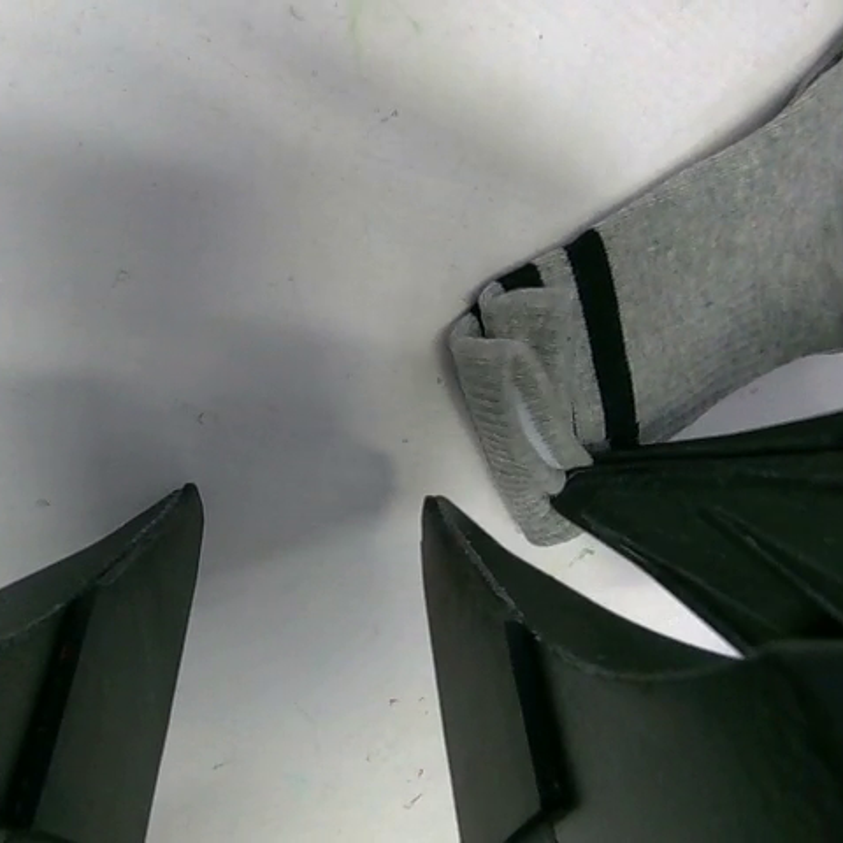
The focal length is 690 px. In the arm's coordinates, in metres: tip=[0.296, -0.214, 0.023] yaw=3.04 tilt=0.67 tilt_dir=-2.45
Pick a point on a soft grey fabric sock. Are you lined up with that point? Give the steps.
Soft grey fabric sock: pixel (757, 262)
Going straight down, the gripper lands at: (282, 479)
Offset right in the picture: about 0.151 m
Offset up in the picture: about 0.038 m
Picture right, in the arm's axes = (cos(yaw), sin(yaw)) = (cos(3.04), sin(3.04)) = (-0.995, 0.101)
Picture up, in the arm's axes = (-sin(yaw), cos(yaw)) = (-0.101, -0.995)
Move = offset right * picture right + offset up * picture up = 0.151 * (-0.995, 0.101) + 0.038 * (-0.101, -0.995) = (-0.154, -0.023) m
Goal = tip + move = (0.296, -0.214) + (-0.154, -0.023) = (0.142, -0.237) m
Length of the move = sqrt((-0.154)^2 + (-0.023)^2) = 0.156 m
Lined up (within 0.02 m)? 0.156 >= 0.02, so no
